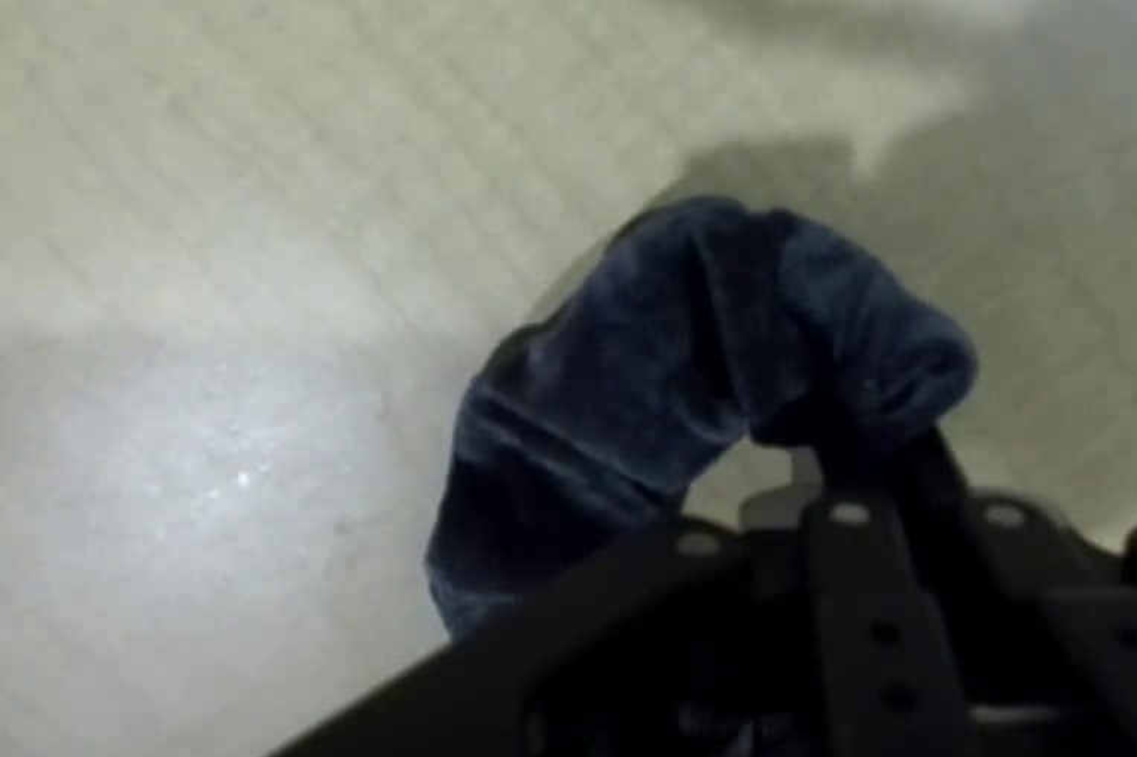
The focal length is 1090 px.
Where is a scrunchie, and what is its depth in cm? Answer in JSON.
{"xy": [622, 384], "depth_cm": 15.2}
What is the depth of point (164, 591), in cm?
18.5
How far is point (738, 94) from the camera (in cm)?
16.6
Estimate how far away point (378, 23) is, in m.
0.16
